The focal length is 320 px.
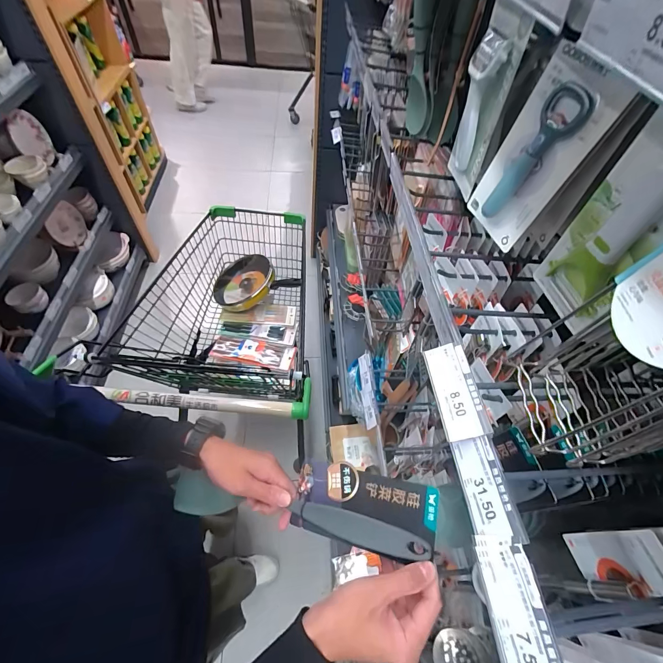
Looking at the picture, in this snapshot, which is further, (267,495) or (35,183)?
(35,183)

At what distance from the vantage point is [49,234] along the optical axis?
149.8 centimetres

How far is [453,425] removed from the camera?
31.3cm

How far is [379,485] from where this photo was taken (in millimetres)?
365

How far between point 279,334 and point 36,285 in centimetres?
109.7

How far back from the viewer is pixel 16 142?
4.426 ft

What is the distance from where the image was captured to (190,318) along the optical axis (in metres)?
1.209

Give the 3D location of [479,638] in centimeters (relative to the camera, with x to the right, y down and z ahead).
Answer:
(23.0, 47.6, 50.3)

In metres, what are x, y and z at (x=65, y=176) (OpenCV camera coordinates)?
(-1.195, -0.699, 1.459)

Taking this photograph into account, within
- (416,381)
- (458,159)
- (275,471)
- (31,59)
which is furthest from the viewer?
(31,59)

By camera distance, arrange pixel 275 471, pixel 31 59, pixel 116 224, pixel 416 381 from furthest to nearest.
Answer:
pixel 116 224
pixel 31 59
pixel 416 381
pixel 275 471

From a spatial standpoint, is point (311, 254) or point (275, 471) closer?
point (275, 471)

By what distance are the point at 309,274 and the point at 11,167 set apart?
1.474 m

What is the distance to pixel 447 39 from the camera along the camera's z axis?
542 mm

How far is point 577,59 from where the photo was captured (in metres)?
0.297

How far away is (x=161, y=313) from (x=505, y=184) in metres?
0.973

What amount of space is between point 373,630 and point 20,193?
1.818 m

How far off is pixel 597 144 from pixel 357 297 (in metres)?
1.178

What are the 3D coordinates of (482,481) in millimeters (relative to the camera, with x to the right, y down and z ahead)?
(135, 134, 289)

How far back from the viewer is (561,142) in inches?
12.53

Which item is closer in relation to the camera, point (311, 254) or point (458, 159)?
point (458, 159)

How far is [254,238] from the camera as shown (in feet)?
4.443

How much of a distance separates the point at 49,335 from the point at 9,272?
0.960 feet
